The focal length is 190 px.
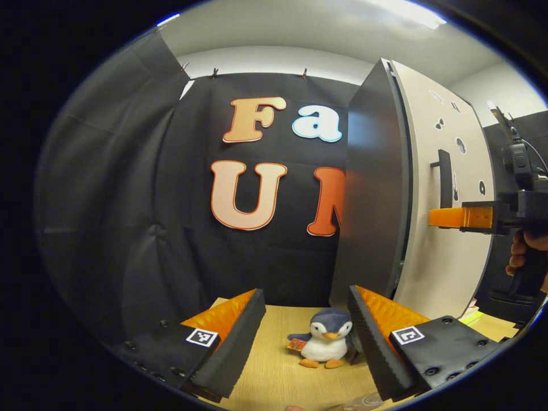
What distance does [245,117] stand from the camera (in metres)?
0.763

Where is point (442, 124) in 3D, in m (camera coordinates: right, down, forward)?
(0.356, -0.212, 0.230)

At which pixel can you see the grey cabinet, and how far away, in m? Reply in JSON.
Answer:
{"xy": [373, 200], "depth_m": 0.358}

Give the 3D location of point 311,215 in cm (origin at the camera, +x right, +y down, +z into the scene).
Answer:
(14.6, 4.5, 70.5)

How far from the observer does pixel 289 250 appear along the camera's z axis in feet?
2.319

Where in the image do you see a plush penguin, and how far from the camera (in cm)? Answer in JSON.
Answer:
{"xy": [325, 343], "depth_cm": 30.7}

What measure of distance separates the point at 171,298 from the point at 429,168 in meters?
1.056

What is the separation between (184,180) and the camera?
0.754 metres

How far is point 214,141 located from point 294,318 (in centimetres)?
91.8

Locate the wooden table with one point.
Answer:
[275,371]

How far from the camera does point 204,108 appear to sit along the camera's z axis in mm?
775

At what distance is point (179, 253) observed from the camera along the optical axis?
28.74 inches

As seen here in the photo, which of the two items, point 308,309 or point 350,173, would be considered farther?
point 308,309

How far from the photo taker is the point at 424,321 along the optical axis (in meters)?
0.057

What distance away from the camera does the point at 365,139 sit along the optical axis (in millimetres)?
428

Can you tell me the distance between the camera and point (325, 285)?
68.2 centimetres

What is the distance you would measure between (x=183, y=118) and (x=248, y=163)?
474 mm

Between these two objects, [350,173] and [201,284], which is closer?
[350,173]

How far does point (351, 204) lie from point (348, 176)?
0.122m

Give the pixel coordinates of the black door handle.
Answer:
[444, 178]

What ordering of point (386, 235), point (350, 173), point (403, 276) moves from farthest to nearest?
point (350, 173) → point (386, 235) → point (403, 276)
